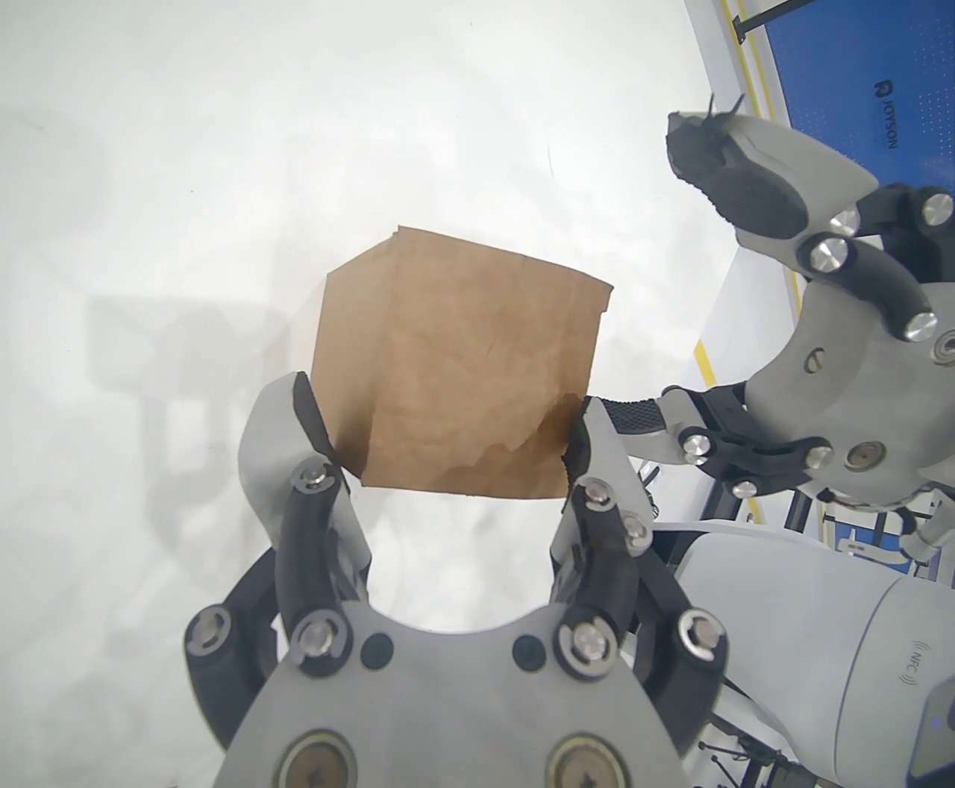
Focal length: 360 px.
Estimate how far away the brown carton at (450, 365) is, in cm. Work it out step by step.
Physical size ≈ 7.7 cm
Edges: (422, 490), (478, 244)
Size in pixels = √((478 - 422)² + (490 - 244)²) = 252 px
Distance = focal length · physical size / size in pixels = 360 · 7.7 / 252 = 11.0 cm
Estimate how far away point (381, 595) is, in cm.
20.9
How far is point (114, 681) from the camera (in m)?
0.134
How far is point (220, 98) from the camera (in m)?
0.137
